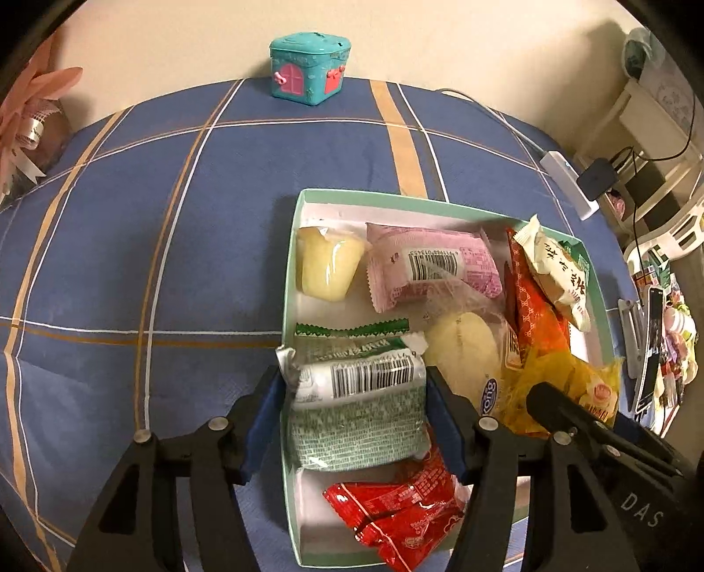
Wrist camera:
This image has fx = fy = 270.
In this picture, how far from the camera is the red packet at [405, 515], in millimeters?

91 mm

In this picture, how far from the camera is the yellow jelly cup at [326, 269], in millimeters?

146 mm

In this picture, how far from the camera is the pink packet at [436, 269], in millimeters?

148 mm

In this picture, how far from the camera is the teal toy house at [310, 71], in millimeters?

209 mm

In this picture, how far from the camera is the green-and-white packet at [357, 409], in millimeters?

102 mm

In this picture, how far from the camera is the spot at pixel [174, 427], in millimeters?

127 mm

